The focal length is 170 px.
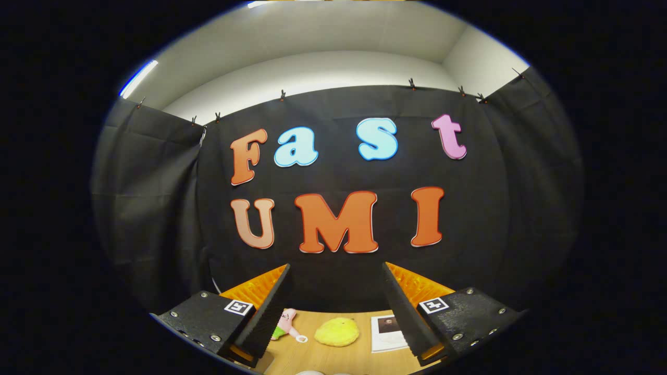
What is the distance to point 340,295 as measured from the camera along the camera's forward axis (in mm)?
687

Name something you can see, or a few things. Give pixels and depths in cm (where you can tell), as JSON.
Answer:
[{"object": "yellow plush toy", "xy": [338, 332]}, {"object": "black cloth wall", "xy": [334, 172], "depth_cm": 71.5}]

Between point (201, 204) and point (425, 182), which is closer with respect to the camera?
point (425, 182)

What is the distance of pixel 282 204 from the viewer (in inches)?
29.52

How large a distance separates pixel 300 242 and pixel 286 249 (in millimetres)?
92

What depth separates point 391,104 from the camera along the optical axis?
68.7 cm

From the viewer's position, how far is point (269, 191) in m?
0.764

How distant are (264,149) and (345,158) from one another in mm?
416

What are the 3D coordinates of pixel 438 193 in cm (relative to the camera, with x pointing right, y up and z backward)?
(42.3, 0.5, -63.5)

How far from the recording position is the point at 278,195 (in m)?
0.755

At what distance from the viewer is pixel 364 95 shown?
709 millimetres

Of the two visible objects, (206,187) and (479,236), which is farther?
(206,187)

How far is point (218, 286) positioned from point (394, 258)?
1.201m

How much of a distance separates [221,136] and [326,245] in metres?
0.989

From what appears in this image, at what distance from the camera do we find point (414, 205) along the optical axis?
65.5 cm

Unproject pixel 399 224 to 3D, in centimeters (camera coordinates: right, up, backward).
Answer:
(25.1, -14.0, -66.2)

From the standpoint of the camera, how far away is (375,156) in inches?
27.20

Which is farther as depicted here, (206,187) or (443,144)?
(206,187)
